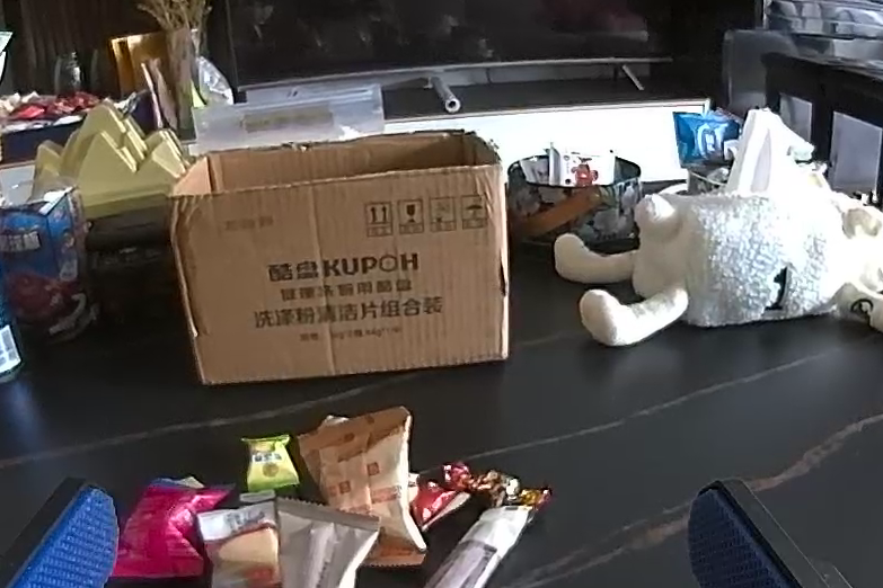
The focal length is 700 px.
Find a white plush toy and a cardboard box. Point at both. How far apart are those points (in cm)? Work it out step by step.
White plush toy: at (715, 259), depth ≈ 51.0 cm
Cardboard box: at (351, 255), depth ≈ 46.7 cm
Offset in the image plane ≈ 28.1 cm
Depth offset = 51.0 - 46.7 = 4.3 cm
Distance = sqrt(offset in the image plane^2 + depth offset^2) = sqrt(28.1^2 + 4.3^2) = 28.4 cm
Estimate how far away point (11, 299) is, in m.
0.575
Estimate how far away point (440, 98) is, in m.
1.739
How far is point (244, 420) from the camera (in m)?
0.473
